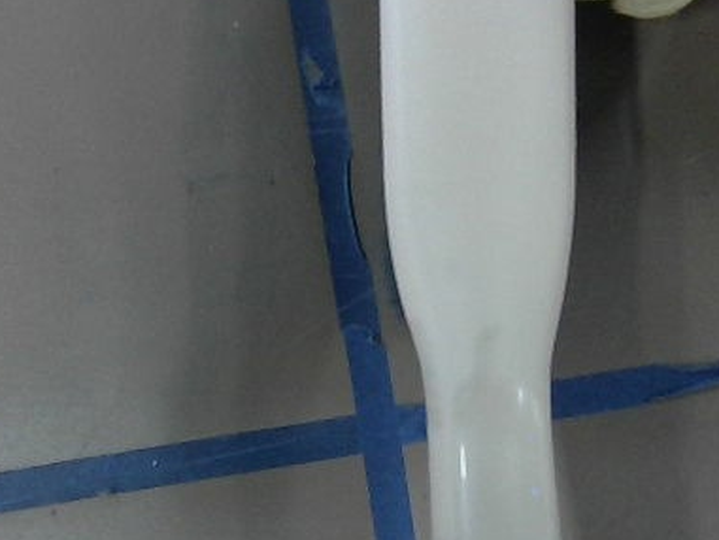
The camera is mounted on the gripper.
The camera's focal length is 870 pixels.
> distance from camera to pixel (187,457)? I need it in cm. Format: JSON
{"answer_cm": 22.3}
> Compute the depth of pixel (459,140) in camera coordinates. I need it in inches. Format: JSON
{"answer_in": 6.5}
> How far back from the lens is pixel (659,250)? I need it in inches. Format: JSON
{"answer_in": 8.6}
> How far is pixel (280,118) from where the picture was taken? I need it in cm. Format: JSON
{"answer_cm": 22.7}
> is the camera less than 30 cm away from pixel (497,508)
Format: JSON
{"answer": true}
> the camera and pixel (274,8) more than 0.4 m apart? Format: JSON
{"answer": false}
